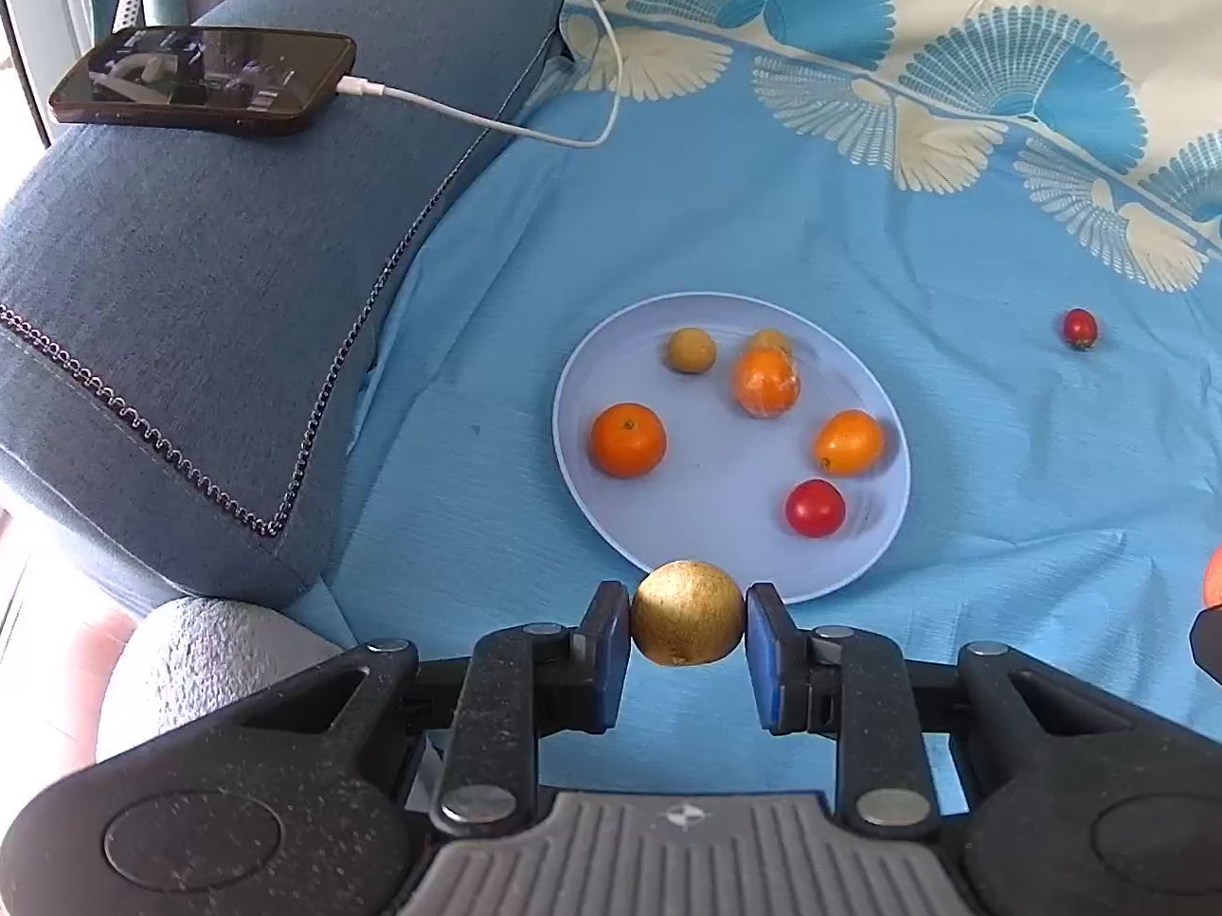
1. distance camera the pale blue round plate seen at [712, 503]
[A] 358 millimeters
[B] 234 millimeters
A
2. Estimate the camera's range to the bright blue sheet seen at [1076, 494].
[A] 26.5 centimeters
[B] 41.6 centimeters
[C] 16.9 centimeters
B
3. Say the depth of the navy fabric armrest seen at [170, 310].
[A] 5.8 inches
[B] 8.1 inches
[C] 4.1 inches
B
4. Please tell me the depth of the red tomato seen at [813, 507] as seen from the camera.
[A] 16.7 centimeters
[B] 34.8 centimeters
B
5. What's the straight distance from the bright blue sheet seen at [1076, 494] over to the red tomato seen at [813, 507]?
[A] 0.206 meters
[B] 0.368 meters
A
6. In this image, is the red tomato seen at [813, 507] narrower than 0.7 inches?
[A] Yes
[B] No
B
